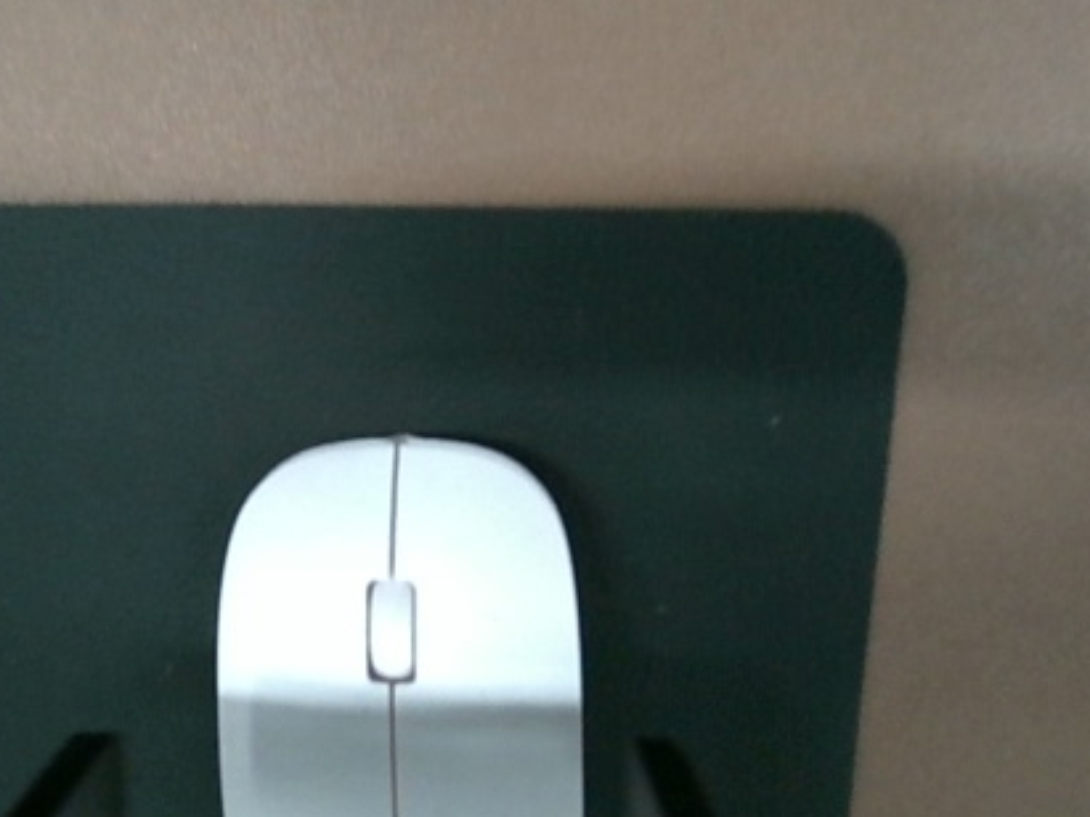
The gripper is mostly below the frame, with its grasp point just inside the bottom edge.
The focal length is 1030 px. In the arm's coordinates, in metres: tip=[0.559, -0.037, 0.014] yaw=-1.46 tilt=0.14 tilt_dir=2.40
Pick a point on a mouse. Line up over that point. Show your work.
Mouse: at (396, 728)
Spot straight below the gripper: (373, 808)
Gap right in the image ≈ 0.005 m
Gap up in the image ≈ 0.016 m
Image right, in the arm's axes = (cos(yaw), sin(yaw)) = (cos(-1.46), sin(-1.46)) = (0.111, -0.994)
Image up, in the arm's axes = (-sin(yaw), cos(yaw)) = (0.994, 0.111)
Move = gap right * image right + gap up * image up = 0.005 * (0.111, -0.994) + 0.016 * (0.994, 0.111) = (0.016, -0.003) m
Target = tip + move = (0.559, -0.037) + (0.016, -0.003) = (0.575, -0.040) m
Distance to move = sqrt(0.016^2 + (-0.003)^2) = 0.016 m
Lined up already (within 0.02 m)? 0.016 < 0.02, so yes
